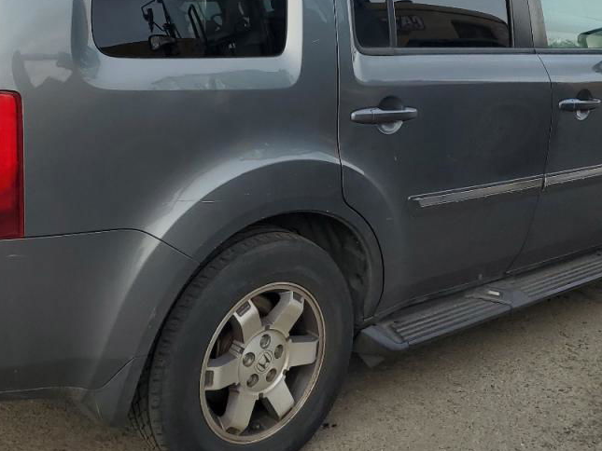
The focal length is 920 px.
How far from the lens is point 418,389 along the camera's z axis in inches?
143

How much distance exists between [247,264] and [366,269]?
603 mm

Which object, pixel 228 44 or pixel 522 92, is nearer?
pixel 228 44

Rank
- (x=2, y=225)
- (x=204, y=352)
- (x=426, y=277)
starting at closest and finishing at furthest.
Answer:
(x=2, y=225) < (x=204, y=352) < (x=426, y=277)

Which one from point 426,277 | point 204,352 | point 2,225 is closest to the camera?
point 2,225

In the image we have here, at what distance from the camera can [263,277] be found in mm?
2709

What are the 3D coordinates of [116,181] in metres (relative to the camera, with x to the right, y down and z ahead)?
(-0.47, -0.11, 2.32)

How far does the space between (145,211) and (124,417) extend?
24.0 inches

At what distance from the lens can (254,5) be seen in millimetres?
2621

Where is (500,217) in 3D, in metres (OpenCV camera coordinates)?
(0.75, -0.03, 3.54)

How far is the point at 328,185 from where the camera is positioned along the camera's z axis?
110 inches

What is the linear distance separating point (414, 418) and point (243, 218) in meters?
1.22

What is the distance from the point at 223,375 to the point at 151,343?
311mm

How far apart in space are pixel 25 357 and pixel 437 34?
1.75 metres

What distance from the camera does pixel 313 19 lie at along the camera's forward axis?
2.73 metres

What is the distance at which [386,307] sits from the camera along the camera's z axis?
10.8ft

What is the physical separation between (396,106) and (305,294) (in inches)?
26.6

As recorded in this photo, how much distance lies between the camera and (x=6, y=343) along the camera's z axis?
2.29m

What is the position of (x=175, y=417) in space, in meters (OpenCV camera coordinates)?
(-0.36, 0.54, 2.64)

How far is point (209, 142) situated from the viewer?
2491 mm

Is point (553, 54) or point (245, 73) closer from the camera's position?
point (245, 73)

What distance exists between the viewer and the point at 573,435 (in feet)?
11.1

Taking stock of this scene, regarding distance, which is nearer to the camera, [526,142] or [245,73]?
[245,73]
